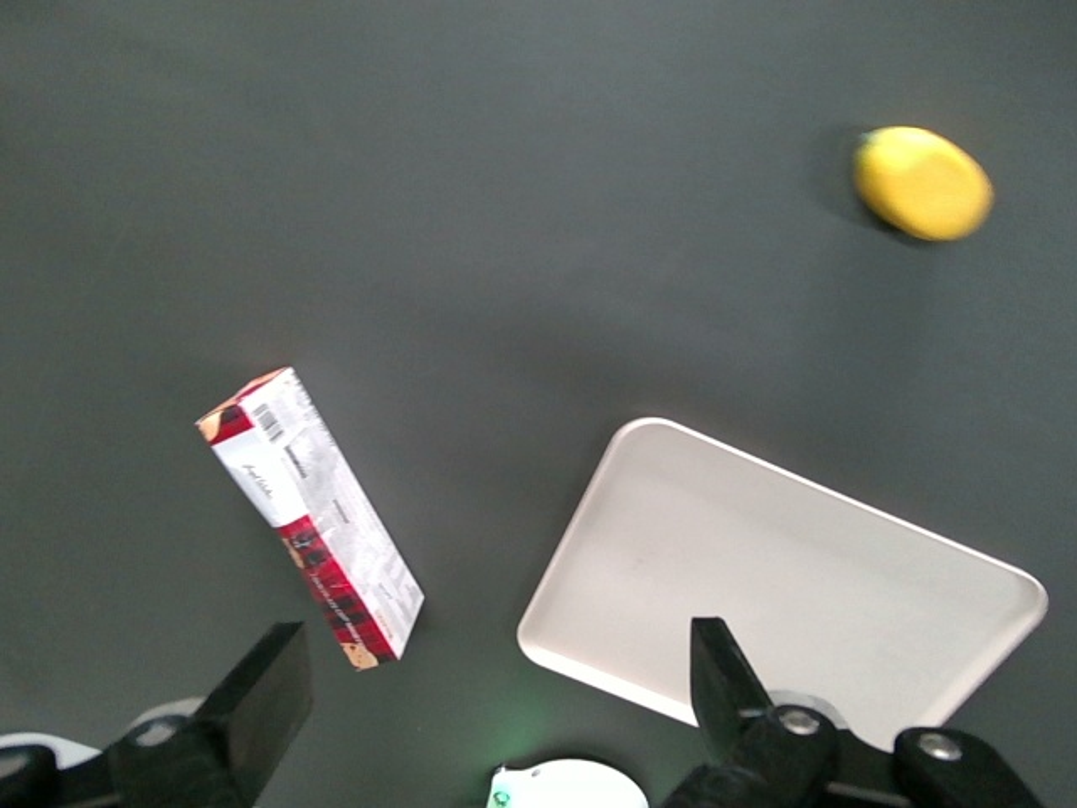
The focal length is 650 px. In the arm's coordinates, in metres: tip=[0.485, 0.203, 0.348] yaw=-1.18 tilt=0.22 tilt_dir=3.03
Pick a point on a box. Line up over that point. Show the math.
Box: at (266, 433)
Where the gripper would land: (573, 320)
Gap right in the picture ≈ -0.215 m
Gap up in the picture ≈ -0.069 m
Picture right, in the arm's axes = (cos(yaw), sin(yaw)) = (cos(-1.18), sin(-1.18)) = (0.381, -0.925)
Picture up, in the arm's axes = (-sin(yaw), cos(yaw)) = (0.925, 0.381)
Move = gap right × picture right + gap up × picture up = -0.215 × (0.381, -0.925) + (-0.069) × (0.925, 0.381) = (-0.146, 0.173) m
New position = tip + move = (0.485, 0.203) + (-0.146, 0.173) = (0.339, 0.376) m
Distance to move = √((-0.146)² + 0.173²) = 0.226 m
Lined up to begin with (within 0.02 m)? 0.226 ≥ 0.02, so no
